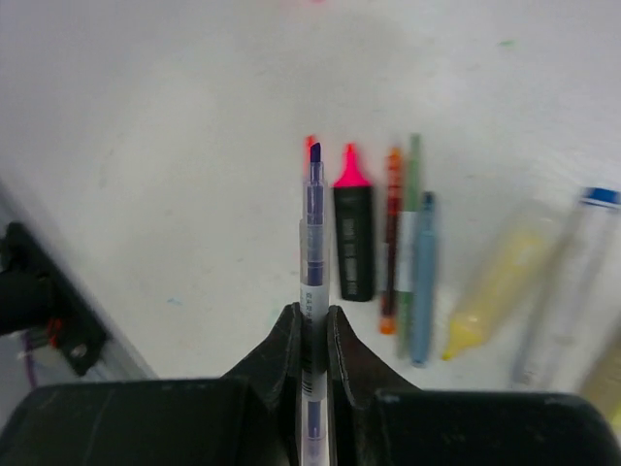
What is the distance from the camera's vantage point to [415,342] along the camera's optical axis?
0.751 feet

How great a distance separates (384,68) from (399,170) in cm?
6.2

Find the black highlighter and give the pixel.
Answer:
[354,244]

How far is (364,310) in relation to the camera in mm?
252

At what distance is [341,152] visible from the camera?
0.247m

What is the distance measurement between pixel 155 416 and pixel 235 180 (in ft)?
0.883

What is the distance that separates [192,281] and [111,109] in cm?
18.1

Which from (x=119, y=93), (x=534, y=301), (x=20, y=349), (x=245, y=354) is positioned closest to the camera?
(x=534, y=301)

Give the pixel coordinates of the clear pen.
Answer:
[312,244]

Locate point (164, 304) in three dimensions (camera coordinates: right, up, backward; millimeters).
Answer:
(-140, -60, -347)

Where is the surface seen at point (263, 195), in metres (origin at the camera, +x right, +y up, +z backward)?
(-0.040, 0.032, -0.280)

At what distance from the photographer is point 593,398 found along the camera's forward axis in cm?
19.1

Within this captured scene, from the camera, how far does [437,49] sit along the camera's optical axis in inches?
8.37

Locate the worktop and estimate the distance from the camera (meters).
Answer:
(147, 146), 0.334 meters

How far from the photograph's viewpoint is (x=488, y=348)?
0.217m

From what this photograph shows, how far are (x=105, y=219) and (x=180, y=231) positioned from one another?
10.7 cm

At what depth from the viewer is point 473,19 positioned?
20.2cm

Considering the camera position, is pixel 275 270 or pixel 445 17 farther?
pixel 275 270

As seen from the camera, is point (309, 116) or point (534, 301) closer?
point (534, 301)

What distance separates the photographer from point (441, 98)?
0.704ft
